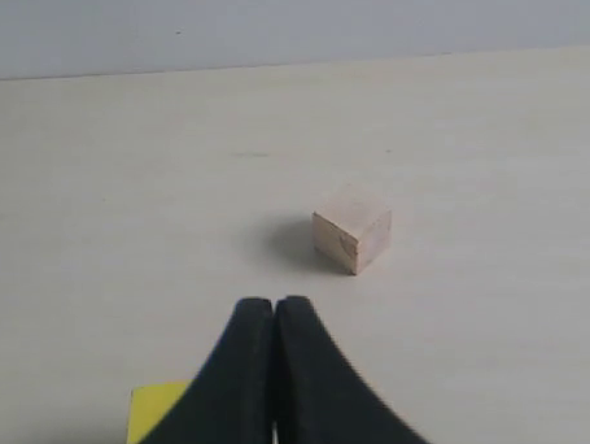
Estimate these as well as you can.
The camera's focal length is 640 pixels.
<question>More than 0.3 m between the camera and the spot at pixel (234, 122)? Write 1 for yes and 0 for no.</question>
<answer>1</answer>
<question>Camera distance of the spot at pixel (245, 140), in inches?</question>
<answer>roughly 22.1 in</answer>
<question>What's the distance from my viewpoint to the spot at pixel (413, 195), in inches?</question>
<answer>roughly 19.9 in</answer>
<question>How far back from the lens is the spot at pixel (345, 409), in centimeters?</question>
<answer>roughly 8.1 cm</answer>
